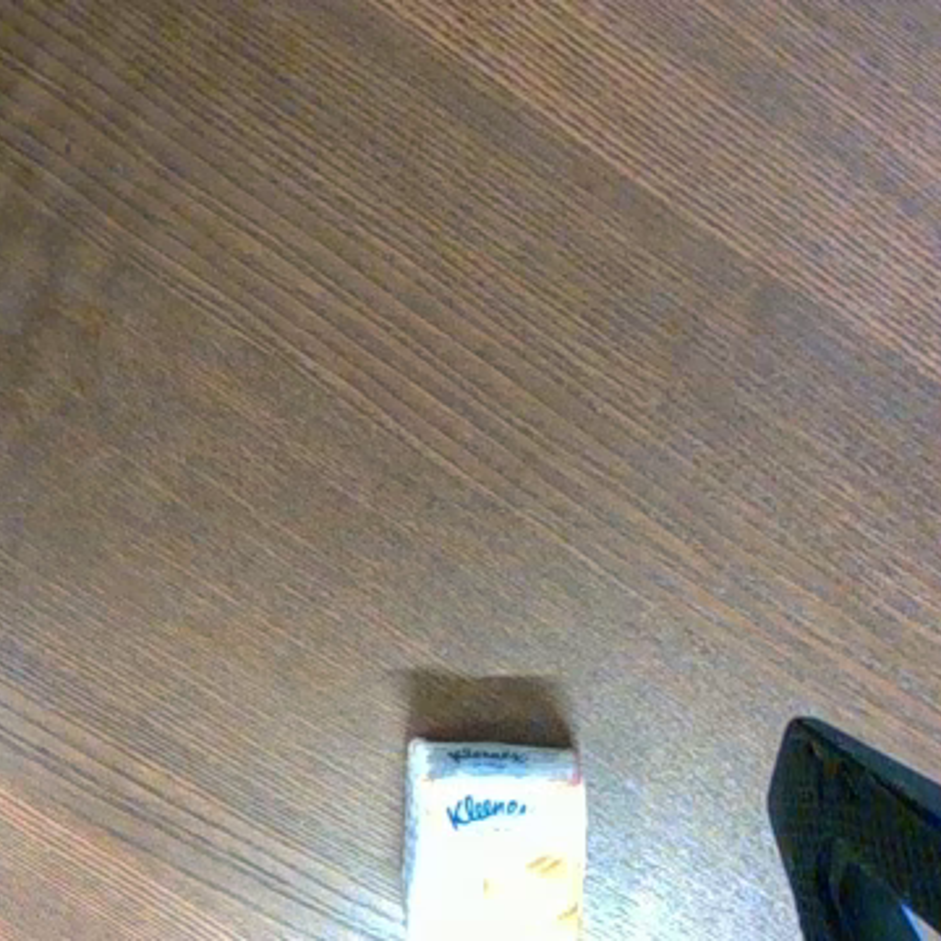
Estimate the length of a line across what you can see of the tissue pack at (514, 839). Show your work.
True size: about 5.6 cm
Opposite edges: (406, 839), (586, 839)
Apparent size = 586 - 406 = 180 px
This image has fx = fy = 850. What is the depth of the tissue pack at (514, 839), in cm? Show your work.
Depth = focal length * true size / apparent size = 850 * 5.6 / 180 = 26.4 cm
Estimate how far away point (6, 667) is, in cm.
28.7
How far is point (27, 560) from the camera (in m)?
0.281
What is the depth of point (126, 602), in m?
0.282
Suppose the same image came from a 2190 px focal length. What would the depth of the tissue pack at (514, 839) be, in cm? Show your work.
Depth = focal length * true size / apparent size = 2190 * 5.6 / 180 = 68.1 cm
